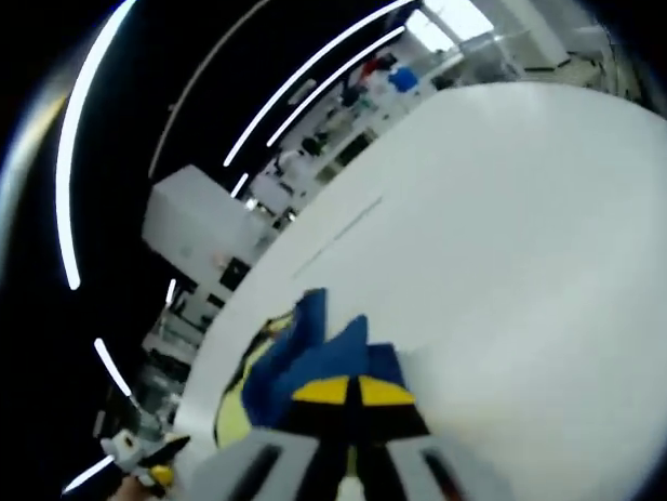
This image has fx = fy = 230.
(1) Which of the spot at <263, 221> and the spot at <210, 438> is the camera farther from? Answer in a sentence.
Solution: That would be the spot at <263, 221>.
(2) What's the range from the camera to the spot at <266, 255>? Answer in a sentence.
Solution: It's 3.9 ft away.
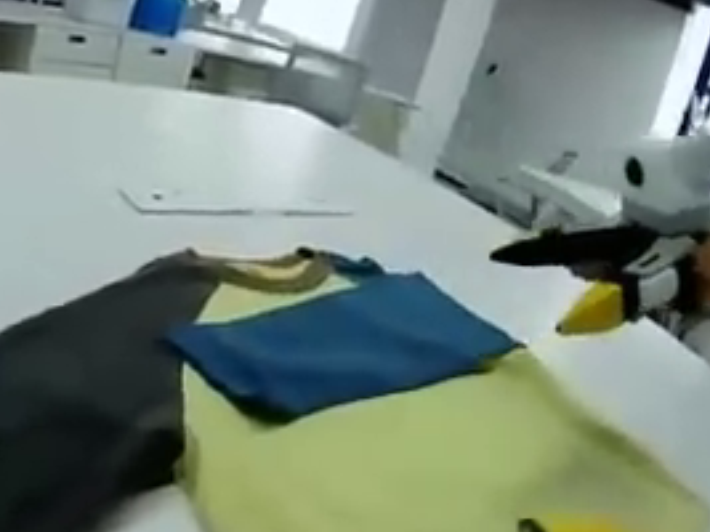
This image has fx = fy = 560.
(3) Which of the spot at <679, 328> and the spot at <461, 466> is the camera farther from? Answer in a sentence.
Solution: That would be the spot at <679, 328>.
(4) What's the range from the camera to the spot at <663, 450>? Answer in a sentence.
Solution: It's 1.5 ft away.
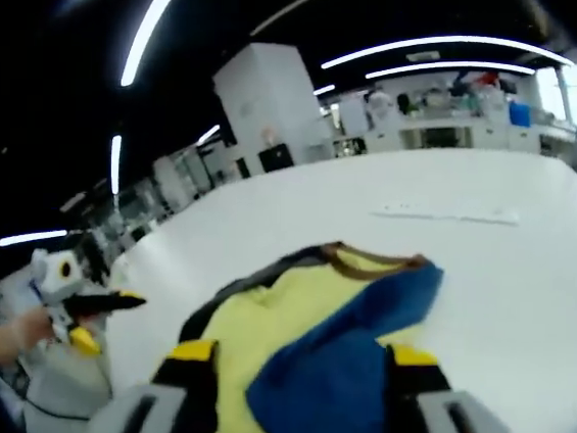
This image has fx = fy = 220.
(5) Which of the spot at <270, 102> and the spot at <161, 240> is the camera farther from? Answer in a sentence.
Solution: That would be the spot at <270, 102>.
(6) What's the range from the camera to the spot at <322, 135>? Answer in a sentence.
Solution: It's 8.2 ft away.
